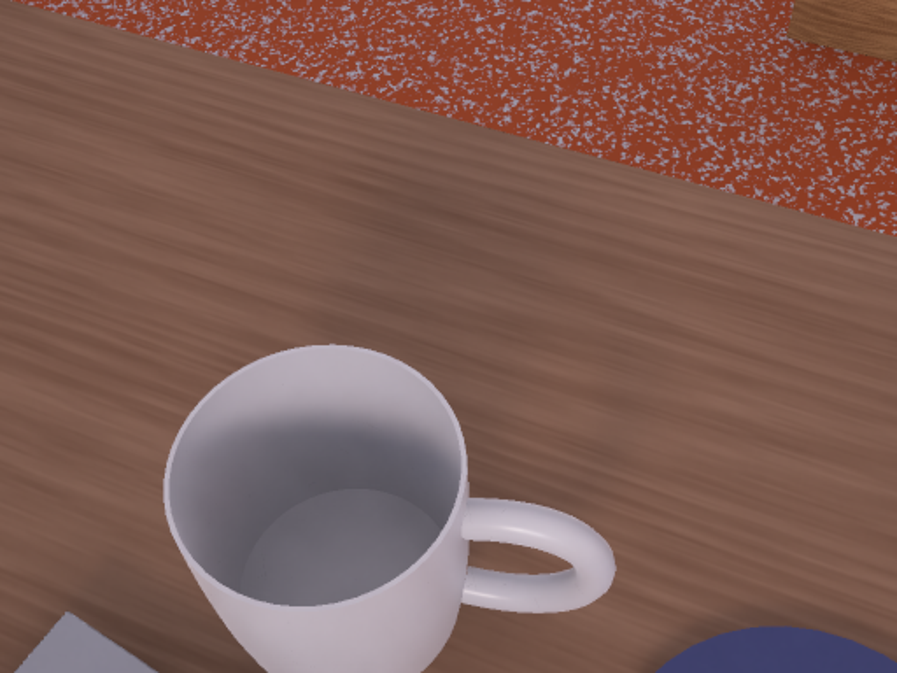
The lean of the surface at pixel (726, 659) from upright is 90°.
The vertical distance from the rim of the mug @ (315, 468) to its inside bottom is 6.6 cm.
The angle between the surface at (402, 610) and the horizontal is 89°.
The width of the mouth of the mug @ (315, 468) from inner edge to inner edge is 6.9 cm.
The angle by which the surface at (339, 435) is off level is 86°.
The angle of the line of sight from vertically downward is 36°.
